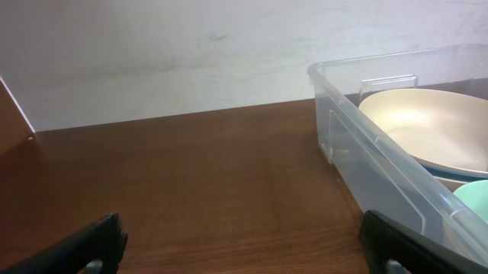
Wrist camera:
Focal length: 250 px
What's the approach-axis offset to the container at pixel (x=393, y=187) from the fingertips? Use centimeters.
9.5 centimeters
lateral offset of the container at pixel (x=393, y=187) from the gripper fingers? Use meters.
Right 0.125 meters
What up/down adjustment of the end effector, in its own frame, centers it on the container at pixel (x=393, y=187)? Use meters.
Down 0.055 meters
